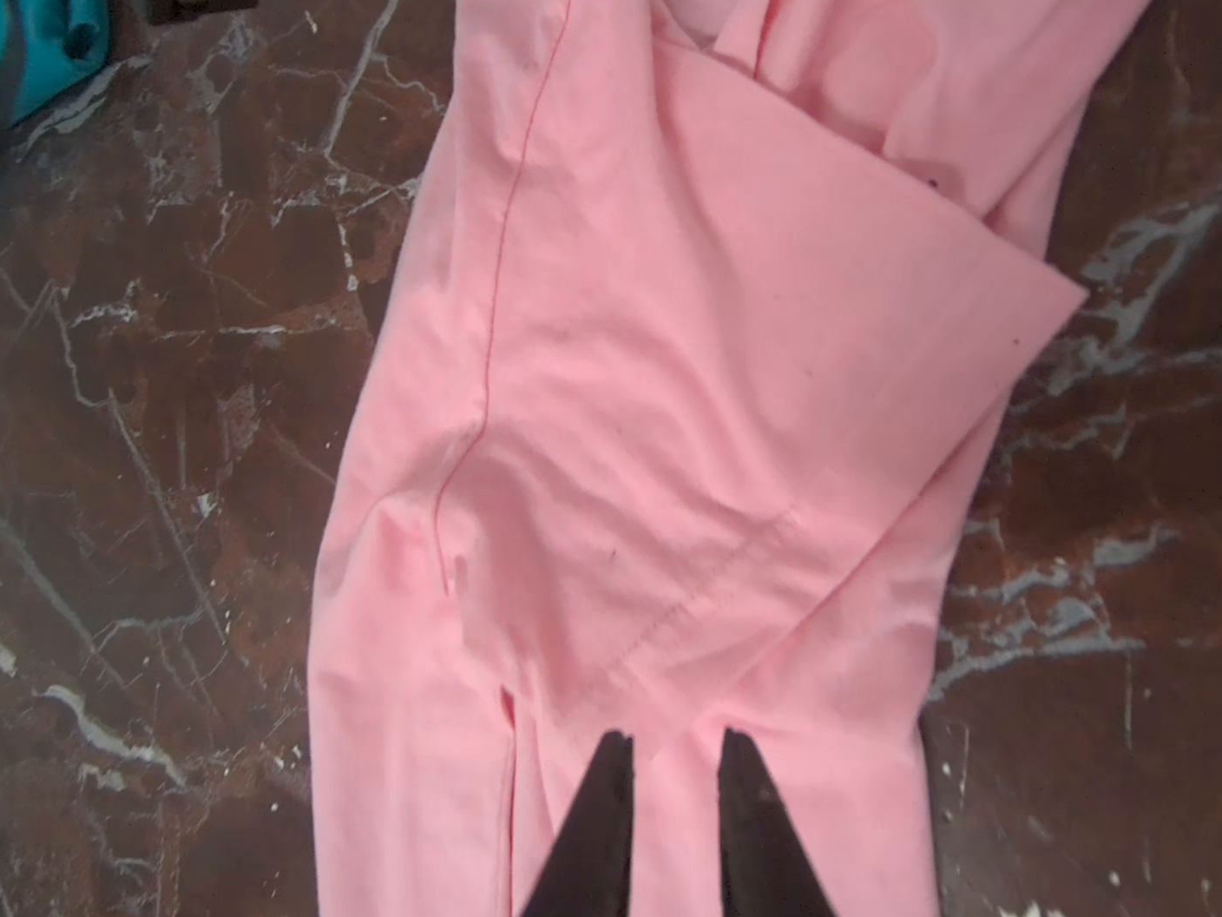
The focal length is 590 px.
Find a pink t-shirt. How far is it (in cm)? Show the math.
Pixel: (726, 305)
Opposite edges: (380, 336), (981, 465)
Size in the image = √((981 - 380)² + (465 - 336)²) = 615 px
Physical size ≈ 20.2 cm
Depth = focal length × physical size / size in the image = 590 × 20.2 / 615 = 19.4 cm
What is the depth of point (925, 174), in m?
0.154
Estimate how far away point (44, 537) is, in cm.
30.8
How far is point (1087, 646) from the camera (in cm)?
14.4
